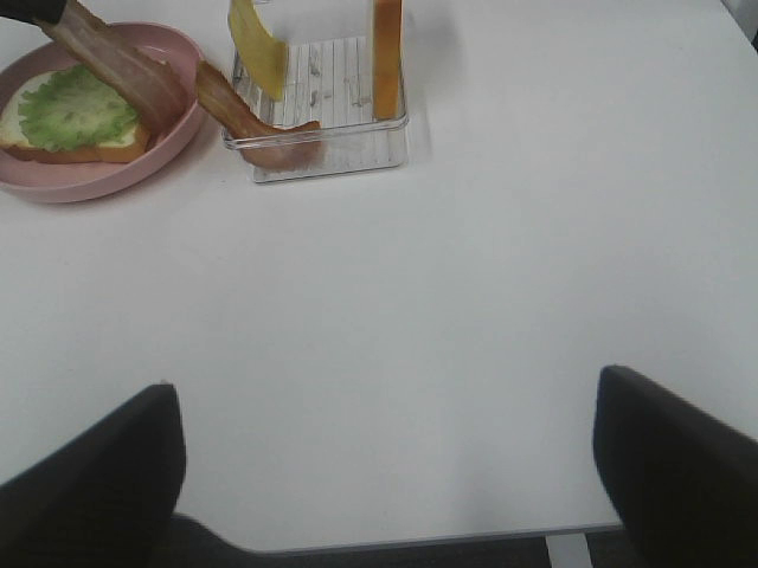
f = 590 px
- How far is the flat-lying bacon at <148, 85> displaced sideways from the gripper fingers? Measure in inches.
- Left by 6.8 inches.
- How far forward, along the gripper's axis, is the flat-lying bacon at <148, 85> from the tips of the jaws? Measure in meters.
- 0.392 meters.
